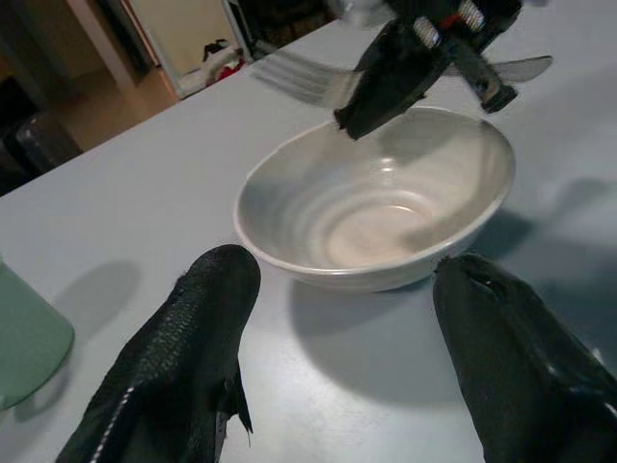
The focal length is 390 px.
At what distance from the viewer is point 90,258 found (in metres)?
0.39

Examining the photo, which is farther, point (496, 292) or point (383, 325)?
point (383, 325)

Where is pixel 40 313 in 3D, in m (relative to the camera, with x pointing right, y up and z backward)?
(-0.199, -0.057, -0.288)

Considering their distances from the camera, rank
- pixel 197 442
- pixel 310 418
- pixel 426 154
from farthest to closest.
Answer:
1. pixel 426 154
2. pixel 310 418
3. pixel 197 442

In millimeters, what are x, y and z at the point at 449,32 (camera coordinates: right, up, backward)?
(58, 85, -163)

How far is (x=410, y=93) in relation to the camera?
7.56 inches

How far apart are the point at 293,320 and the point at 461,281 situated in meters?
0.19

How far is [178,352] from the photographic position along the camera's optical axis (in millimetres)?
61

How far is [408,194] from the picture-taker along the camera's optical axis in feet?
0.94

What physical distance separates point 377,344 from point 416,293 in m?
0.04

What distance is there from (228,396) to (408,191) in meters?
0.23

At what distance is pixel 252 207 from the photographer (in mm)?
265

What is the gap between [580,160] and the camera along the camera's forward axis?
29.3 centimetres

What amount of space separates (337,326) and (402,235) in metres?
0.08

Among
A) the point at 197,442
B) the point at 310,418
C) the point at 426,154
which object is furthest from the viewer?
the point at 426,154

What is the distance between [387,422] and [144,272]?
0.802ft

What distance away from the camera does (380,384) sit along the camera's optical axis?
8.48 inches

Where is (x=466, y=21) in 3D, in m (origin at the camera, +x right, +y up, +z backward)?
(0.063, 0.087, -0.160)

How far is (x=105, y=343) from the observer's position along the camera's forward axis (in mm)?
299

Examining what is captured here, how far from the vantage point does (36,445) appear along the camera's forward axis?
0.25 m

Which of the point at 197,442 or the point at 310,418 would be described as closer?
the point at 197,442

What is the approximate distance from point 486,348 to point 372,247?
0.651ft

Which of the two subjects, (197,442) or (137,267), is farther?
(137,267)
